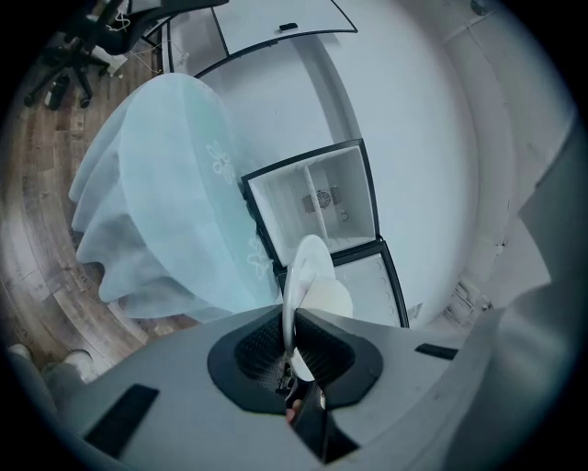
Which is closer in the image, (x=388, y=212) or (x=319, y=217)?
(x=319, y=217)

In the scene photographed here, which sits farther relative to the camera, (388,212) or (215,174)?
(388,212)

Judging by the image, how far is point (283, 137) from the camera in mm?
885

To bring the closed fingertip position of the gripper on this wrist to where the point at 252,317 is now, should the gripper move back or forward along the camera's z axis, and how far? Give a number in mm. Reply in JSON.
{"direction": "back", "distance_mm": 27}

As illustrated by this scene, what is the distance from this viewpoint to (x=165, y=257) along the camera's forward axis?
0.16 m

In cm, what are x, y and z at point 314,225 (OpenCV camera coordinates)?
(10.9, -5.1, 73.2)

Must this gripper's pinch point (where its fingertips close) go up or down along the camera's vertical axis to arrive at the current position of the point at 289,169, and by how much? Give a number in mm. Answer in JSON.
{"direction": "up", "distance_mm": 299}

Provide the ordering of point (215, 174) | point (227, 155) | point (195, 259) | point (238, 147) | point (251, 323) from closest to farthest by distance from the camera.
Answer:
point (251, 323)
point (195, 259)
point (215, 174)
point (227, 155)
point (238, 147)

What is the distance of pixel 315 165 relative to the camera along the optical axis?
625 mm

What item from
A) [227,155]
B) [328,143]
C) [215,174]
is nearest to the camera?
[215,174]

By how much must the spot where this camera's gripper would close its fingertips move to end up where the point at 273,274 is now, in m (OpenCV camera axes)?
(-0.094, 0.108, 0.445)

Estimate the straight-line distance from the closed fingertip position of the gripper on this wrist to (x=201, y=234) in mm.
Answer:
244

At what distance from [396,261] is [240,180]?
143.7 cm

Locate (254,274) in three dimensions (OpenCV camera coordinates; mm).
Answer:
(-124, 121, 410)

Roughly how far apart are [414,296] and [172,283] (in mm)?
2220

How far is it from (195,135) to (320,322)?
0.47 metres

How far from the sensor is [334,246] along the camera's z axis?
1.873 ft

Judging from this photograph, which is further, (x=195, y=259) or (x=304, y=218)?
(x=304, y=218)

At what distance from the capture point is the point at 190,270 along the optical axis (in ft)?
0.65

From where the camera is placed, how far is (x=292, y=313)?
98 millimetres

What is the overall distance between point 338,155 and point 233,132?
49.9cm

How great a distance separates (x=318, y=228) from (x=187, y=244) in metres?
0.62

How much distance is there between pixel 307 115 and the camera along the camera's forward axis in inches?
32.44

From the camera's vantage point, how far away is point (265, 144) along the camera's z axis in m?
0.89

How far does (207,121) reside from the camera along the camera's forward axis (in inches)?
13.24

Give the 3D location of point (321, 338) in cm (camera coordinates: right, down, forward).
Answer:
(1.6, 6.2, 7.1)

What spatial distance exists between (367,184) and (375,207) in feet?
0.31
